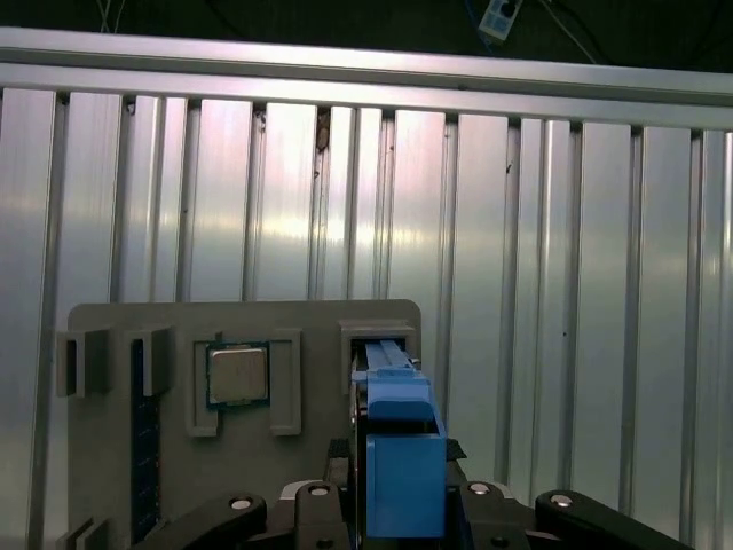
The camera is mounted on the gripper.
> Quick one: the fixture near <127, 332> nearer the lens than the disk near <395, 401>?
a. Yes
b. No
b
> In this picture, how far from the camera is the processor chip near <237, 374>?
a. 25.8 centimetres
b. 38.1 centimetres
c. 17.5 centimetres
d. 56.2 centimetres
a
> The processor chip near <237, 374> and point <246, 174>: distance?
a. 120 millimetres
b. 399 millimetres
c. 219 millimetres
a
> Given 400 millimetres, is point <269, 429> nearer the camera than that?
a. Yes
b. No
a
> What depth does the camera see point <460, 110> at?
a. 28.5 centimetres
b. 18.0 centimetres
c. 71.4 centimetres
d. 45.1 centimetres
a
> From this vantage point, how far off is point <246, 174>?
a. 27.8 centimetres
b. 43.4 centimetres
a
